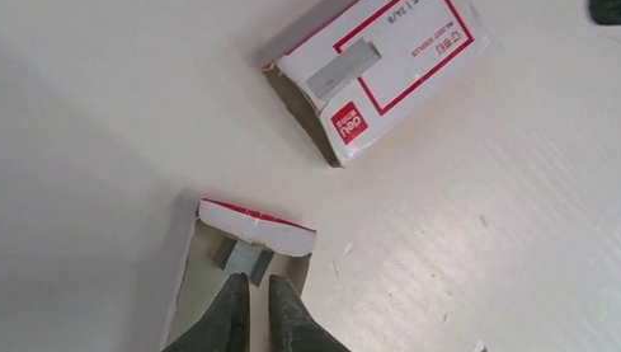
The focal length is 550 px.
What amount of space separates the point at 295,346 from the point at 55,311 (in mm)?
98

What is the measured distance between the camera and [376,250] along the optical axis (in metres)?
0.19

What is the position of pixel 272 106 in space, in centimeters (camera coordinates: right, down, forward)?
(-1.3, -2.2, 18.0)

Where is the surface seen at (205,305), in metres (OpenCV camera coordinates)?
(-0.033, 0.041, 0.167)

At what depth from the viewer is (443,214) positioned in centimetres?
19.5

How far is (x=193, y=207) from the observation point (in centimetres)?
17.0

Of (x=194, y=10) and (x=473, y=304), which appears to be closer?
(x=194, y=10)

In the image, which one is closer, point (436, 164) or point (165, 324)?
point (165, 324)

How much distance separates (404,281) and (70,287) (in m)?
0.11

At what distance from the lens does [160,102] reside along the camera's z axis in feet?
0.56

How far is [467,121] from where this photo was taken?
20.0 centimetres

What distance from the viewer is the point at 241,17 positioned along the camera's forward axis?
17.9cm

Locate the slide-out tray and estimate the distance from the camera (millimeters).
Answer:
[196,284], 167 millimeters

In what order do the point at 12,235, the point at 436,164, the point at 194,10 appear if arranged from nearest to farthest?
the point at 12,235 < the point at 194,10 < the point at 436,164

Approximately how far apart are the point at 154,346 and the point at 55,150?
6.6 centimetres

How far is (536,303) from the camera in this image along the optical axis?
20.3 centimetres

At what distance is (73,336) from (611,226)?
196mm

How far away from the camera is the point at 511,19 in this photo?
209mm
